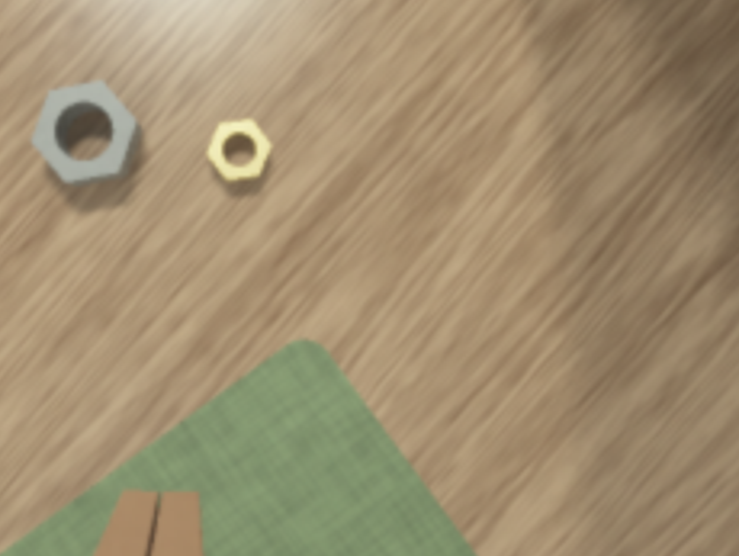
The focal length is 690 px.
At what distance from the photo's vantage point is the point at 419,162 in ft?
0.835

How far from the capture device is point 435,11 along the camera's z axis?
25.3 centimetres

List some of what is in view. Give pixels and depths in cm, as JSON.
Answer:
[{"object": "nut", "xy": [245, 133], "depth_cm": 23.3}]

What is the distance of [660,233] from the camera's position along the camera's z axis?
0.894 ft

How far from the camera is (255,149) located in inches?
9.56

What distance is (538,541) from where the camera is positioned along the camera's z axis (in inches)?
10.59

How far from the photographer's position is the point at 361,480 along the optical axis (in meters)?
0.256
